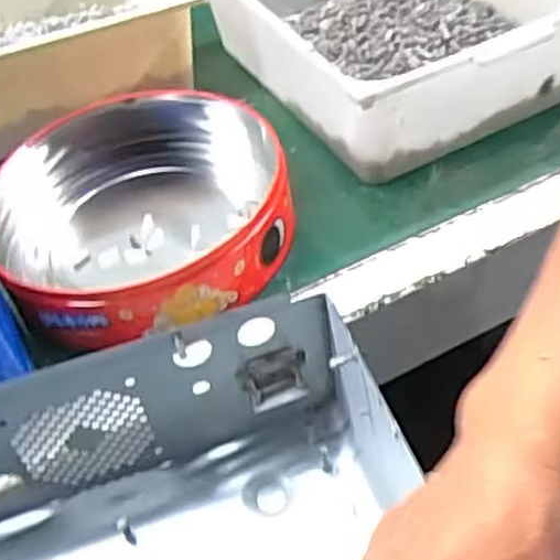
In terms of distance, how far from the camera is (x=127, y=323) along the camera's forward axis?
21.43 inches

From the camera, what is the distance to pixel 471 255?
1.889 ft

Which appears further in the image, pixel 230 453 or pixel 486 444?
pixel 230 453

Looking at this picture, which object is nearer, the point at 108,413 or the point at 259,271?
the point at 108,413

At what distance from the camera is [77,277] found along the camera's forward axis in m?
0.633

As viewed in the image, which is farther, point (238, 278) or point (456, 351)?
point (456, 351)

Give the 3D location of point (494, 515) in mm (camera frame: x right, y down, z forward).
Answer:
(69, 76, 242)

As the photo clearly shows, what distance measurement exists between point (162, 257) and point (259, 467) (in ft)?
0.739

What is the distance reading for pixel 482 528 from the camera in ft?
0.788

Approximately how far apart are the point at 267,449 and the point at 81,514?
0.395 ft

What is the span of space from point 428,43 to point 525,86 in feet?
0.407

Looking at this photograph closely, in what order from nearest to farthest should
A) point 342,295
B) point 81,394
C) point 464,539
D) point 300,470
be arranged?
point 464,539
point 81,394
point 300,470
point 342,295

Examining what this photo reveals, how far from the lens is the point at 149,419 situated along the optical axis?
1.488ft

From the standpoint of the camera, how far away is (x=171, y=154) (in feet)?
2.358

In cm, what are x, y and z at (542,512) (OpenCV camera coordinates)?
(8.5, 7.5, 24.2)

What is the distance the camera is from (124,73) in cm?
73.6

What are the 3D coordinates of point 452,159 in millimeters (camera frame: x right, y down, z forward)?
(155, -108, 676)

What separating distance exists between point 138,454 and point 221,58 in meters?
0.494

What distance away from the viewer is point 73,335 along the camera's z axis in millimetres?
563

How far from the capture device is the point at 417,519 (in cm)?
25.8

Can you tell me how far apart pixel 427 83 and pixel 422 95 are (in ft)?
0.041

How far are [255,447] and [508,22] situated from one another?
51.5cm

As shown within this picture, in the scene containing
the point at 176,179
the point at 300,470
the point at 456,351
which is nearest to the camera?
the point at 300,470
